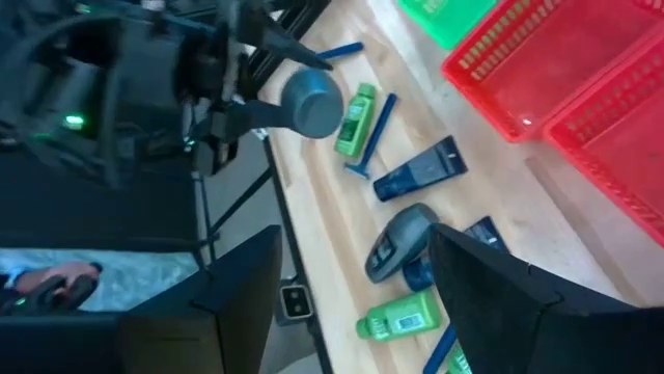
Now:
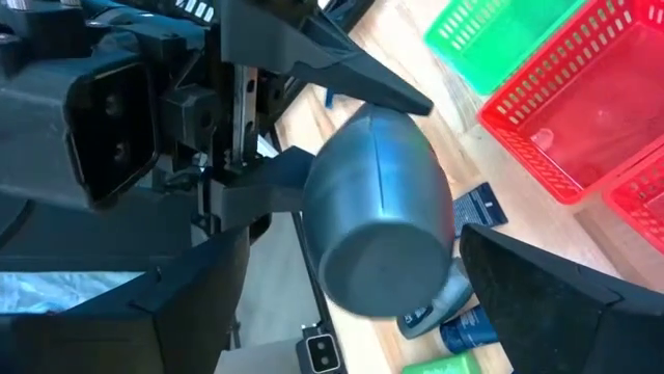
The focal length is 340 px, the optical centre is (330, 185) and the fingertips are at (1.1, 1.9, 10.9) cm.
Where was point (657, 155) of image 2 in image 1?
[589, 92]
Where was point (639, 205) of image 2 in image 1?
[578, 145]
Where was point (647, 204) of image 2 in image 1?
[586, 146]
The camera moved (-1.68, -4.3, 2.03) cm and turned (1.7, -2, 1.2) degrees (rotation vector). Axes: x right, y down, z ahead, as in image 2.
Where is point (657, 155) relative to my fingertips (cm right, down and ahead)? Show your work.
Same point in image 1: (589, 92)
Lens distortion: small
Without the rotation = (589, 92) rotated by (-1.7, 2, -1.2) degrees = (604, 95)
Shift in y = 95 - 155 = -60 px
Pixels from centre = 95 - 185 = -90 px
Depth = (focal length * move down - pixels from centre * move ahead) / shift = (340 * (-4.3) - (-90) * 2.03) / (-60) = (-1462 - (-182.7)) / (-60) = -1279.3 / (-60) = 21.3 cm
Right of the camera ~ 20.8 cm
Down from the camera ~ -1.9 cm
Offset = (right, down, depth) - fingertips = (20.8, -1.9, 21.3) - (1.1, 1.9, 10.9) = (19.7, -3.8, 10.4) cm
Between the fingers? no
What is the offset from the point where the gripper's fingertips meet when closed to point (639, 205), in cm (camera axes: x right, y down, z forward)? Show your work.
Same point in image 1: (578, 145)
Lens distortion: small
Without the rotation = (578, 145) rotated by (-1.7, 2, -1.2) degrees = (595, 149)
Shift in y = 149 - 205 = -56 px
Pixels from centre = 149 - 185 = -36 px
Depth = (focal length * move down - pixels from centre * move ahead) / shift = (340 * (-4.3) - (-36) * 2.03) / (-56) = (-1462 - (-73.08)) / (-56) = -1388.92 / (-56) = 24.8 cm
Right of the camera ~ 22.9 cm
Down from the camera ~ 1.5 cm
Offset = (right, down, depth) - fingertips = (22.9, 1.5, 24.8) - (1.1, 1.9, 10.9) = (21.8, -0.4, 13.9) cm
Between the fingers? no
